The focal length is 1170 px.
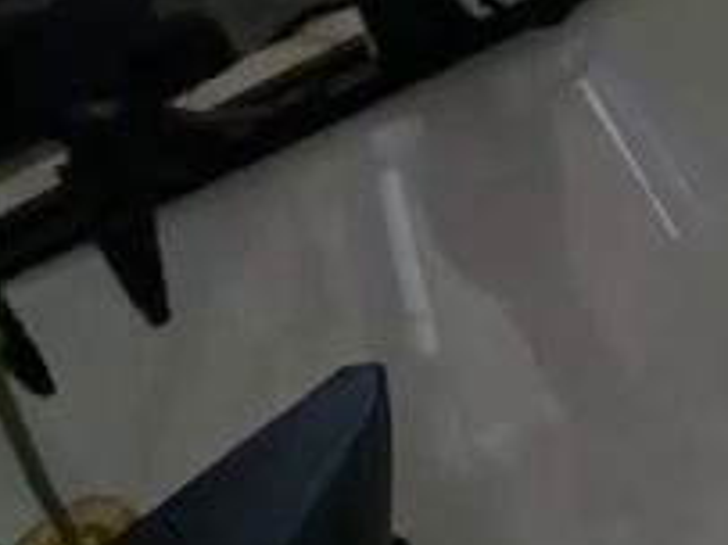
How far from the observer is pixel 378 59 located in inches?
27.21

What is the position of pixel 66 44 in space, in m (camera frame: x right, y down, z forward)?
(-0.095, -0.074, 0.382)

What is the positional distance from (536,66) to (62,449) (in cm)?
31.0

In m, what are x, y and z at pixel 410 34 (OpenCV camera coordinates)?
(0.028, -0.139, 0.675)

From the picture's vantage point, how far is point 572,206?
1.656 ft

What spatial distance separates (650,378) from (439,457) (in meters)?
0.081

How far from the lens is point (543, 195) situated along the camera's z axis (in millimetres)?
524

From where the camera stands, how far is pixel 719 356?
0.392 metres

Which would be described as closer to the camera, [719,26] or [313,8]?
[719,26]

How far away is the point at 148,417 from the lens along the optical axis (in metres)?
0.537

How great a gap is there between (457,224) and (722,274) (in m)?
0.150

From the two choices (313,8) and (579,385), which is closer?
(579,385)

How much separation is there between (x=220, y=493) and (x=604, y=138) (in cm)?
47.9

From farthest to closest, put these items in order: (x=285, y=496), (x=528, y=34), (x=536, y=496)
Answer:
(x=528, y=34) → (x=536, y=496) → (x=285, y=496)

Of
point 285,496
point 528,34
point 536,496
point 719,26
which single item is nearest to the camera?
point 285,496

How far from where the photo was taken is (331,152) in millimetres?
666

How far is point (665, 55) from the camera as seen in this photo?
22.35 inches

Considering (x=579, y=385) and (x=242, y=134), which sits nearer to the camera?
(x=579, y=385)

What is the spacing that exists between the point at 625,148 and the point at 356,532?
456 mm

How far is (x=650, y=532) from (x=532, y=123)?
0.278 metres

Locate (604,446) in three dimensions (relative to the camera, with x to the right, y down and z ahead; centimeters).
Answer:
(8.1, 5.8, 38.6)

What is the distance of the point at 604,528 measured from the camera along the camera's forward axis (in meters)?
0.359

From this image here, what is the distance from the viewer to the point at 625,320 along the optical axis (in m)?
0.428
